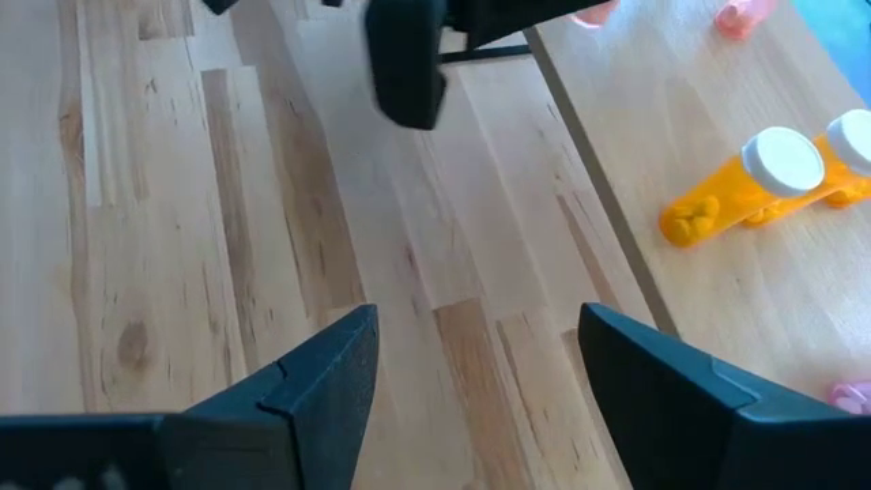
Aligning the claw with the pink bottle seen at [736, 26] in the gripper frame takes 17cm to the right and 9cm up.
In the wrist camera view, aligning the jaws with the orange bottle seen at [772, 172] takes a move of 10cm to the right and 3cm up.
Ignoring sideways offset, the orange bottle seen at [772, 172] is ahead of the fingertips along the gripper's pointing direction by 6cm.
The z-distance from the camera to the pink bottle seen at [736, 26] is 27cm.
